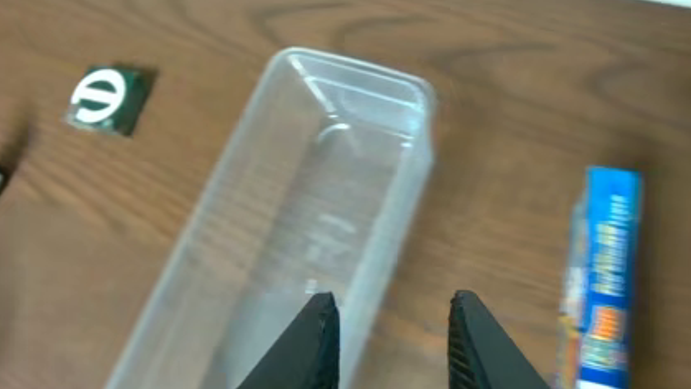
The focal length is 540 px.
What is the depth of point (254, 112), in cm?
39.5
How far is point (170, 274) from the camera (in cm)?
35.7
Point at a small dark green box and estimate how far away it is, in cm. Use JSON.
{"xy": [109, 94], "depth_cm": 51.6}
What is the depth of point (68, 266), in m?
0.49
